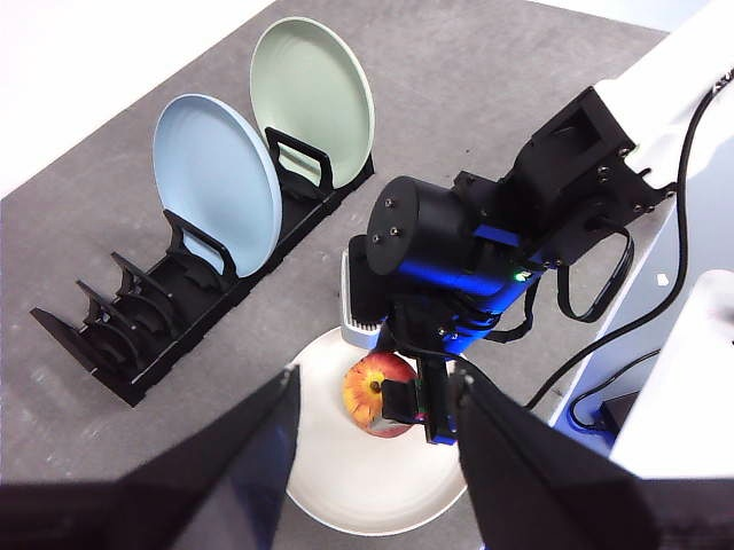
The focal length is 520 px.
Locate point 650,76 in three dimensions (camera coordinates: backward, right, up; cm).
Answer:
(-25.8, 13.6, 9.9)

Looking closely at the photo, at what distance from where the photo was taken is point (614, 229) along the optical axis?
0.948 ft

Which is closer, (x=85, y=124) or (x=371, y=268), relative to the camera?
(x=371, y=268)

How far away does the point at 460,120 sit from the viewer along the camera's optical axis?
740 mm

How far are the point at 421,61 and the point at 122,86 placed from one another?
1.567 ft

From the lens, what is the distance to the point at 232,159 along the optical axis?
0.554 m

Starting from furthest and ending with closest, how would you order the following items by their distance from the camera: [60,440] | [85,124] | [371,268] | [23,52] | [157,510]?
[85,124] → [23,52] → [60,440] → [371,268] → [157,510]

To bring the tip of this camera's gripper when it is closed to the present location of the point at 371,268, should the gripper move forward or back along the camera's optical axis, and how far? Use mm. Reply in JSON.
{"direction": "forward", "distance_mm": 187}

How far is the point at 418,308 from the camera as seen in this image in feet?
1.061

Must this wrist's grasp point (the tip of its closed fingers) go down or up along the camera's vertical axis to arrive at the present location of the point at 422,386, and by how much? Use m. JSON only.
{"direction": "down", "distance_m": 0.045}

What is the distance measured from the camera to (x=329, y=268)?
2.006ft

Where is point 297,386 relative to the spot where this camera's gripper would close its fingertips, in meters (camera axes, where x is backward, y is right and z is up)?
(0.010, -0.018, 0.001)

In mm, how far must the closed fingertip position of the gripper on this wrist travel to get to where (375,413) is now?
318

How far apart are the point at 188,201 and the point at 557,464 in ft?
1.870

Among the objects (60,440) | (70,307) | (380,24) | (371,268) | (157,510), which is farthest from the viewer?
(380,24)

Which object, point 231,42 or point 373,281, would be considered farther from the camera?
point 231,42

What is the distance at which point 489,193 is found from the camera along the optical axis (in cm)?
29.5

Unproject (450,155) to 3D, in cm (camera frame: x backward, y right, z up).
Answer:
(-70.1, 10.1, 16.3)

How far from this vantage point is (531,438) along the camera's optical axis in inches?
3.59

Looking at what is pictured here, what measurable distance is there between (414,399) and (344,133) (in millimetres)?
386

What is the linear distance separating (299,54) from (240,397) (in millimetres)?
399

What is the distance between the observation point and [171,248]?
0.612m

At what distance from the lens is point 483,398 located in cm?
10.8

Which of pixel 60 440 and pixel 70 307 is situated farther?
pixel 70 307

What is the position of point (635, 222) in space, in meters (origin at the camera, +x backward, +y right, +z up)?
(-0.601, 0.299, 0.061)

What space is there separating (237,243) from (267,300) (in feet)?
0.240

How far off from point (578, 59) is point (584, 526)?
33.55 inches
